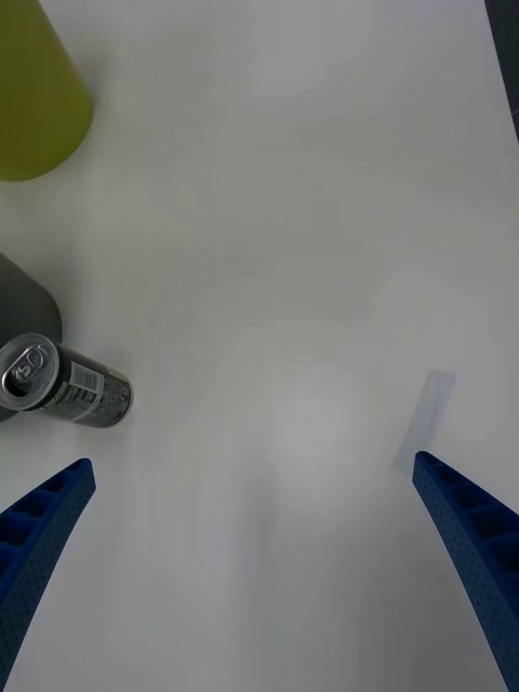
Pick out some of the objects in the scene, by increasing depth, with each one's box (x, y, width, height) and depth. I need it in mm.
black soda can: [0, 334, 133, 94], 282 mm
dark gray cup: [0, 254, 62, 168], 363 mm
yellow-green cup: [0, 0, 93, 181], 428 mm

